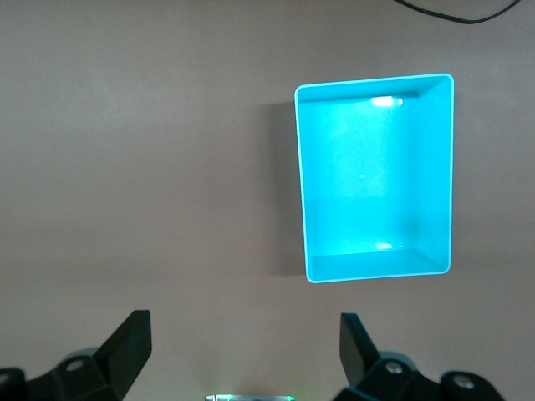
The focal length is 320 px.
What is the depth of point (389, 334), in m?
0.66
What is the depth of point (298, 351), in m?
0.67
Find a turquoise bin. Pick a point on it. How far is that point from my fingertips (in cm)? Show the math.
Where the fingertips would meet: at (248, 319), depth ~ 16.4 cm
Turquoise bin: at (376, 137), depth ~ 58.7 cm
Forward = object depth - fingertip depth = 58.7 - 16.4 = 42.3 cm
Right of the fingertips ~ 20.6 cm
Down from the fingertips ~ -17.7 cm
Total distance = sqrt(forward**2 + right**2 + down**2) = sqrt(42.3**2 + 20.6**2 + (-17.7)**2) = 50.3 cm
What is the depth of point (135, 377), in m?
0.14
